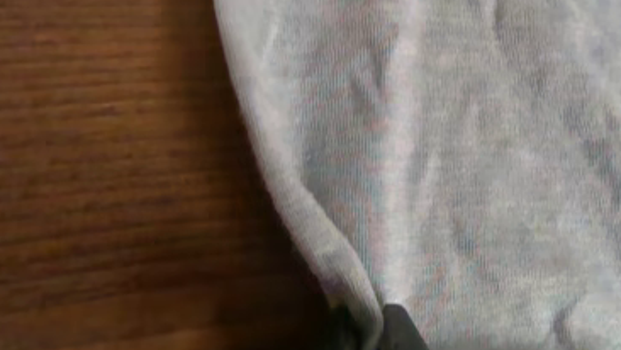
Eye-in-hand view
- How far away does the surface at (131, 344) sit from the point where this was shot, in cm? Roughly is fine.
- Depth: 10cm.
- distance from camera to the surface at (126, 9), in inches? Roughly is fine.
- I'd estimate 4in.
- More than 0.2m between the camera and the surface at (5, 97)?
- No.
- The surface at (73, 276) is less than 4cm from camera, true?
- No.
